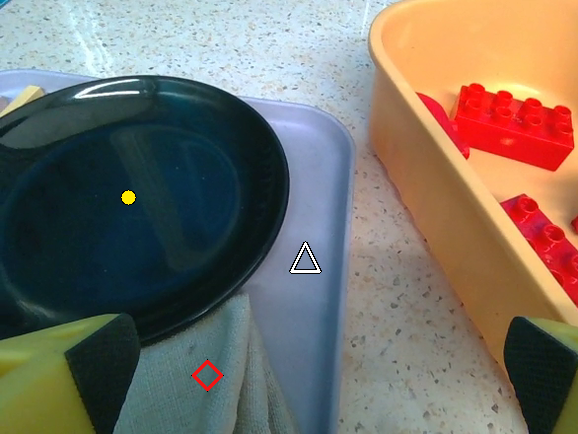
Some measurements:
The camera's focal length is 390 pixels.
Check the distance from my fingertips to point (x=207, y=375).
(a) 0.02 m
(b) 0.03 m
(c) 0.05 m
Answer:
(c)
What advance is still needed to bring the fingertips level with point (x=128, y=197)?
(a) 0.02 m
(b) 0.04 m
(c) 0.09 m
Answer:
(c)
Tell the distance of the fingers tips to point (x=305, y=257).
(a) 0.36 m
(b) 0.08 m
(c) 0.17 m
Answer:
(b)
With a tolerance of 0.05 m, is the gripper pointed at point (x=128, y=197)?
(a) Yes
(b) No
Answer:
(b)
